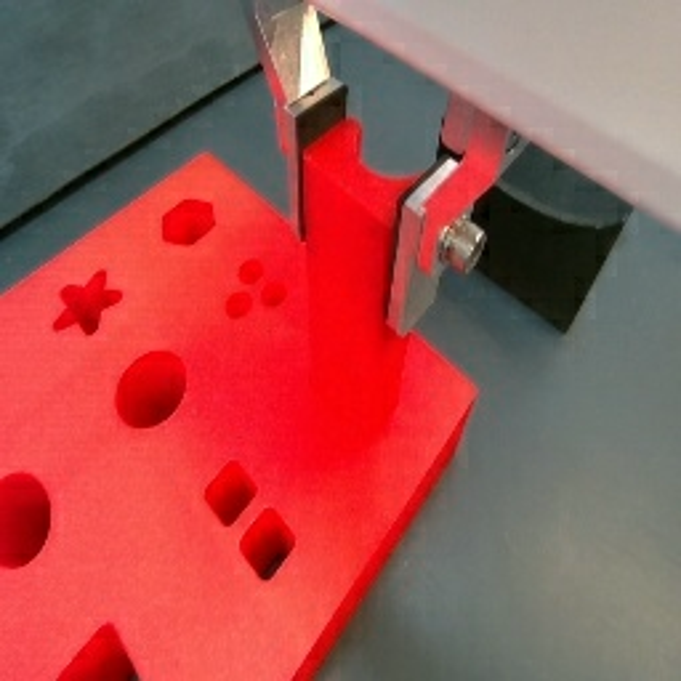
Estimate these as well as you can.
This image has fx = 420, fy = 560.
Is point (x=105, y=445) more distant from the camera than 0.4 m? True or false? False
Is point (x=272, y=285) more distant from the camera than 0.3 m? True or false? False
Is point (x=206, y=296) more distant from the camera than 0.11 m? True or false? True
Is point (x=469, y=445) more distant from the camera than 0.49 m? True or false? False
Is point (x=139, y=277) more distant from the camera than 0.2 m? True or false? True
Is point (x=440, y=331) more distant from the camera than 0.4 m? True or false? False
